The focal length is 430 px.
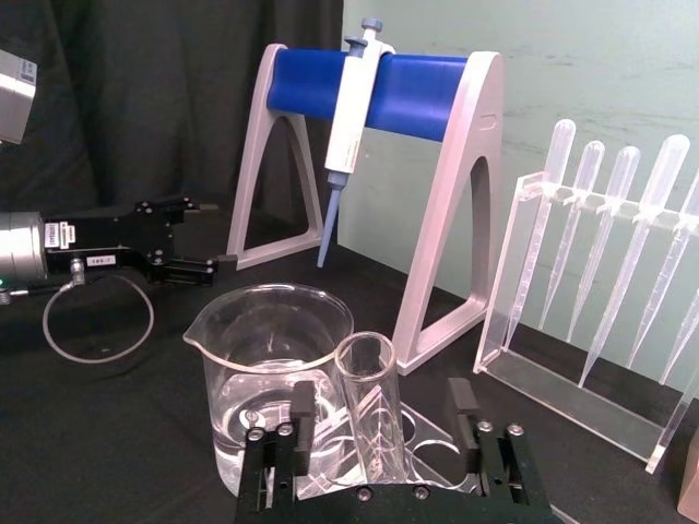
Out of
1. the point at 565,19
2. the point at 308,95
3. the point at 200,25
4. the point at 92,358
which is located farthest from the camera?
the point at 200,25

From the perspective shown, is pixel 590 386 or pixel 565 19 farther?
pixel 565 19

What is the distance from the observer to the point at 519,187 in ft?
1.081

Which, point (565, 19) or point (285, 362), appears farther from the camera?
point (565, 19)

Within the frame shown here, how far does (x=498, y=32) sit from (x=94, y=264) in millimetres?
686

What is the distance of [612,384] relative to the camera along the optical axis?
1.341 ft

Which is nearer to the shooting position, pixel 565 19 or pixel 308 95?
pixel 308 95

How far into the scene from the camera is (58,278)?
1.163 feet

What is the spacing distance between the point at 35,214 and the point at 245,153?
25.2 centimetres

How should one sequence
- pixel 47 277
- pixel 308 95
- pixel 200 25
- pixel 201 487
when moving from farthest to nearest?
pixel 200 25 → pixel 308 95 → pixel 47 277 → pixel 201 487

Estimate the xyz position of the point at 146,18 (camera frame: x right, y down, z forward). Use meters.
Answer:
(-0.327, -0.397, 0.690)

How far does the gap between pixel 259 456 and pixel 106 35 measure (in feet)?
2.507

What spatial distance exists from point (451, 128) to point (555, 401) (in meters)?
0.251

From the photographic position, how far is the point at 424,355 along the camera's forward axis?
0.413 meters

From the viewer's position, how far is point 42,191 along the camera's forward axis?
67.4 cm

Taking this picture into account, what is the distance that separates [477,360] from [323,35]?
2.302 feet

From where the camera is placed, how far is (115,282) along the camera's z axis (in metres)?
0.507

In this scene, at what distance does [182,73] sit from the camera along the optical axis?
75.7 centimetres

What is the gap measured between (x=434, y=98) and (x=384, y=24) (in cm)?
57.7

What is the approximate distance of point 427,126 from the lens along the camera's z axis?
369mm

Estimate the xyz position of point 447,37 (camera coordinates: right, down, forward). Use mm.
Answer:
(175, -400, 758)

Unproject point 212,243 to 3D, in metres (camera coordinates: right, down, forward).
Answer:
(-0.202, -0.028, 0.638)

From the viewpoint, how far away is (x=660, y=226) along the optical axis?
0.281 m
